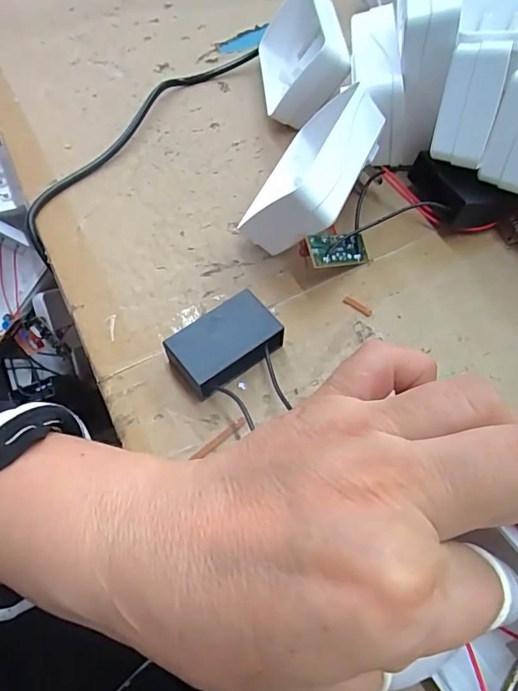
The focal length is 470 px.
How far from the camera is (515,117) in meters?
0.22

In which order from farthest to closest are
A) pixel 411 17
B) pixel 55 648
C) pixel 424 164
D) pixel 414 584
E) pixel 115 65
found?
pixel 115 65 > pixel 55 648 > pixel 424 164 > pixel 411 17 > pixel 414 584

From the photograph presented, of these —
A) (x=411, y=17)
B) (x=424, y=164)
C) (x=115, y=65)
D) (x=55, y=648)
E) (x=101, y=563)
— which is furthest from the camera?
(x=115, y=65)

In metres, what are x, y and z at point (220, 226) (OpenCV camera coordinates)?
(-0.022, -0.069, 0.270)

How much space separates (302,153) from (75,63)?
7.86 inches

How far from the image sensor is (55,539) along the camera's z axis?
0.13 metres

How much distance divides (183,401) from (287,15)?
0.932 feet

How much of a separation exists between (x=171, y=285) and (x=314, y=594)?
0.18m

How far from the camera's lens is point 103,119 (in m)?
0.32

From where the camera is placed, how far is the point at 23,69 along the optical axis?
36.5cm

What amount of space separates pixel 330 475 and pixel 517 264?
197mm

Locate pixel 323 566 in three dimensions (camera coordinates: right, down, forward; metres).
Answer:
(0.014, 0.050, 0.105)

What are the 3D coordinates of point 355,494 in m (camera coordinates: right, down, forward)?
(0.023, 0.036, 0.113)

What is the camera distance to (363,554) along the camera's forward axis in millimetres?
103

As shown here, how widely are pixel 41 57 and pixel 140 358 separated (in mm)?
296

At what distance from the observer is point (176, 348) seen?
0.683 feet

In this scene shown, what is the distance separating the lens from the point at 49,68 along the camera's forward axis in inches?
14.29

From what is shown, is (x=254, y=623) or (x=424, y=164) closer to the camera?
(x=254, y=623)

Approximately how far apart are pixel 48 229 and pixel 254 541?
0.23m

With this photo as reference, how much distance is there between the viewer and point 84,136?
31.5 cm

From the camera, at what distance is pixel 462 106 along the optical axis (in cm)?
23.0

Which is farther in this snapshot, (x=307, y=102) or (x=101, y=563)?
(x=307, y=102)

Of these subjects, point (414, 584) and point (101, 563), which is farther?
point (101, 563)
